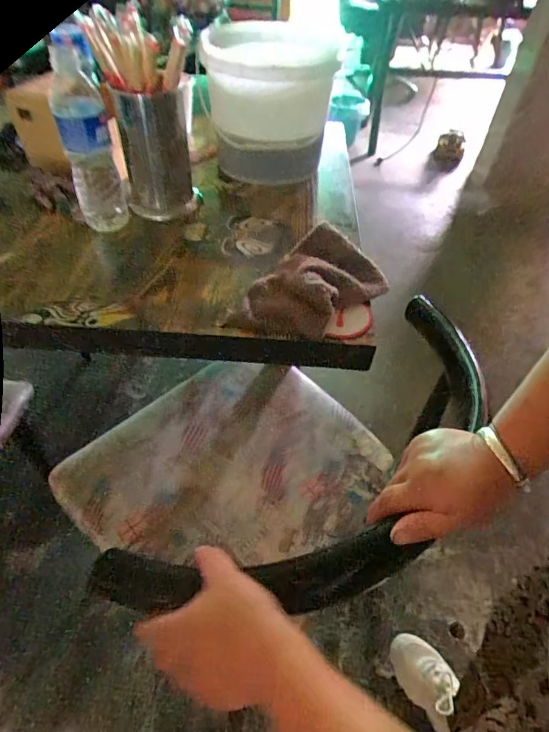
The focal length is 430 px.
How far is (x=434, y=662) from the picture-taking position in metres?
0.865

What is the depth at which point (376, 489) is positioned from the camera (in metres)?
0.715

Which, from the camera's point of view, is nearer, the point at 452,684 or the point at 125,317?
the point at 125,317

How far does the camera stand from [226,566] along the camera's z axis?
32.8cm

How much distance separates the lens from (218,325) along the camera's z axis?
532mm

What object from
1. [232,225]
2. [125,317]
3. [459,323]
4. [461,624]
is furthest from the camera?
[459,323]

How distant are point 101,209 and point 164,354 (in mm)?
260

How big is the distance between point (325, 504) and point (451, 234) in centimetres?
221.4

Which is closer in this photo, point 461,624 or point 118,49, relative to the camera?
point 118,49

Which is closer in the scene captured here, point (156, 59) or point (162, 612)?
point (162, 612)

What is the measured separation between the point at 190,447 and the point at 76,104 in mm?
535

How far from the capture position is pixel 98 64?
0.579 meters

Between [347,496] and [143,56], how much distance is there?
0.678 meters

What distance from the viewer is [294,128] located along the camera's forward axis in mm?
856

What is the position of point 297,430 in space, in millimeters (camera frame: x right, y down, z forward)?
(42, 117, 792)

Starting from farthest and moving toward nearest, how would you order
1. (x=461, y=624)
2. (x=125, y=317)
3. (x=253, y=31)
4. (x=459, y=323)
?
(x=459, y=323) → (x=461, y=624) → (x=253, y=31) → (x=125, y=317)

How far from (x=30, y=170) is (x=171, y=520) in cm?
62.6

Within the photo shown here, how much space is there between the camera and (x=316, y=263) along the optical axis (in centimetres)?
55.2

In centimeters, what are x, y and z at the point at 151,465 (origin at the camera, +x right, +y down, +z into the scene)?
(-20.6, 16.7, 72.6)

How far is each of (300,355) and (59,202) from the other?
1.585 feet

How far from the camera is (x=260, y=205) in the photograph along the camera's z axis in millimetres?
752

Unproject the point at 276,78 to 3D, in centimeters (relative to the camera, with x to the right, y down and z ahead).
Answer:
(0.3, -43.7, 65.8)

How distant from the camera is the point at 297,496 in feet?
2.317
